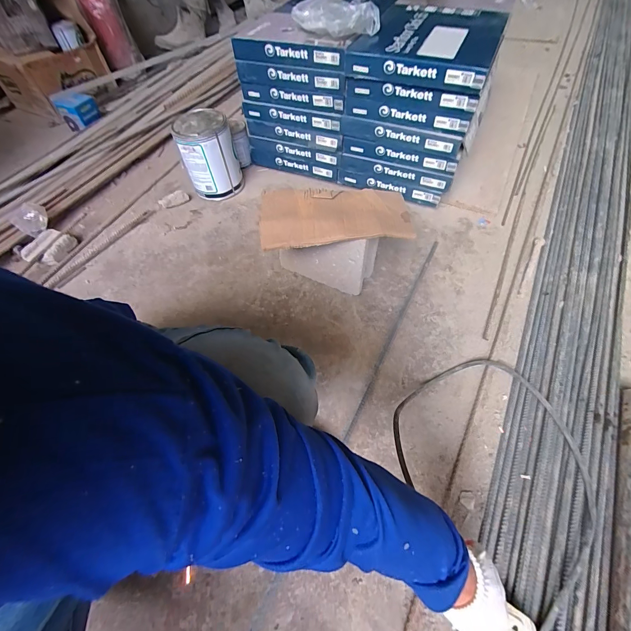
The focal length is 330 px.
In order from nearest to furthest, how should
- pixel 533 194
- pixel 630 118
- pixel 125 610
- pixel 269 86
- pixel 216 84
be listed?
pixel 125 610 < pixel 269 86 < pixel 533 194 < pixel 630 118 < pixel 216 84

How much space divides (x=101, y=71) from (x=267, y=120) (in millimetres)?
1107

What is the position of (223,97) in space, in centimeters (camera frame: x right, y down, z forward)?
(-41.7, -99.0, 148.5)

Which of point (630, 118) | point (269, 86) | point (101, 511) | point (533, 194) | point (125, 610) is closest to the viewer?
point (101, 511)

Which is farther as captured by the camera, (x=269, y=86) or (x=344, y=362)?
(x=269, y=86)

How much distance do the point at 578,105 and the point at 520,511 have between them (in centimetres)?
159.1

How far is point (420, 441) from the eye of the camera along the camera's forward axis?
632 millimetres

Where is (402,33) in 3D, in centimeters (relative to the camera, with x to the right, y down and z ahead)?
(21.5, -70.1, 81.0)

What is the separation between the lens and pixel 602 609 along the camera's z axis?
1.580 feet

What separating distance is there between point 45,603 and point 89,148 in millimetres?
1446

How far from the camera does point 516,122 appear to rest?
1.254m

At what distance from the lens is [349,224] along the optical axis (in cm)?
69.0

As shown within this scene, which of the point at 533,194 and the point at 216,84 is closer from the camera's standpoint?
the point at 533,194

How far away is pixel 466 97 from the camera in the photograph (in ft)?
2.435

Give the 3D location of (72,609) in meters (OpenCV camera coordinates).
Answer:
(-0.242, 0.293, 0.325)

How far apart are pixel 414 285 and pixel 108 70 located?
1761 mm

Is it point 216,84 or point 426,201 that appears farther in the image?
point 216,84

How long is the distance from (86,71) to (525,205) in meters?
1.862

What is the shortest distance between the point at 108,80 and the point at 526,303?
1987mm

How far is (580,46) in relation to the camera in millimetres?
1667

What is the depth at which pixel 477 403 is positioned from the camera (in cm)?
65.8

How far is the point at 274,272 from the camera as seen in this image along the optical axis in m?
0.884

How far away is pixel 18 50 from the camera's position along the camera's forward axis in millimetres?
1325
